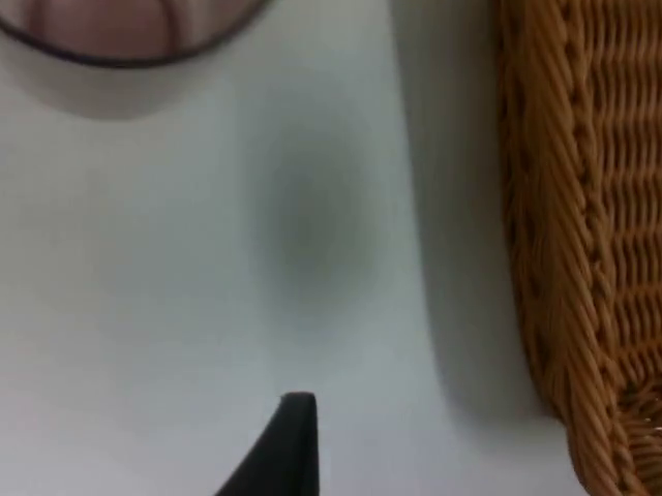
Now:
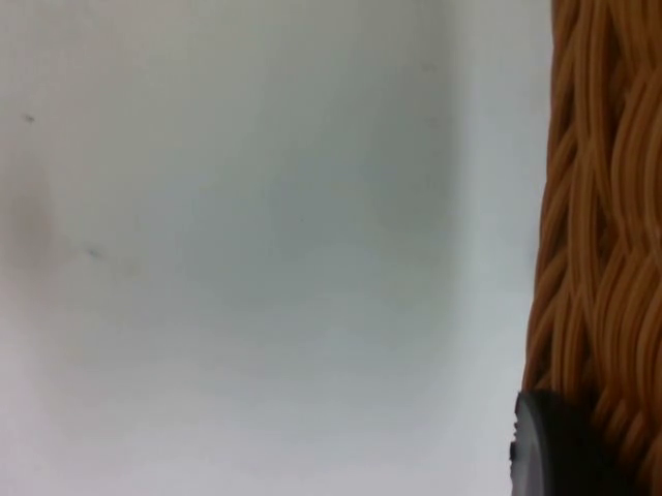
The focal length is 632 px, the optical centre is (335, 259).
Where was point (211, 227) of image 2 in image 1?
out of view
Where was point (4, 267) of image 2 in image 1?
out of view
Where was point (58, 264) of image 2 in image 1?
out of view
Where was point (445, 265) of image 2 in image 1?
out of view
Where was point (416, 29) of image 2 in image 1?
out of view
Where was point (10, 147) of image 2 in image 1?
out of view
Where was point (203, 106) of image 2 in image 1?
out of view
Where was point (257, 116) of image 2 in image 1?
out of view
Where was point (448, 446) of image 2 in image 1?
out of view
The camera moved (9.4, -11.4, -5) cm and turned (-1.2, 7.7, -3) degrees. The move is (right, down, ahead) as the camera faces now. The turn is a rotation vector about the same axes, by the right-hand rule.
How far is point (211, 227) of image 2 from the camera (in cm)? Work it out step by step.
In image 1: out of view, so can't triangulate
Depth by eye ≈ 29.3 cm
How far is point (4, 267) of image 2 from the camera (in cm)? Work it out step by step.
In image 1: out of view, so can't triangulate
Depth by eye ≈ 25.8 cm
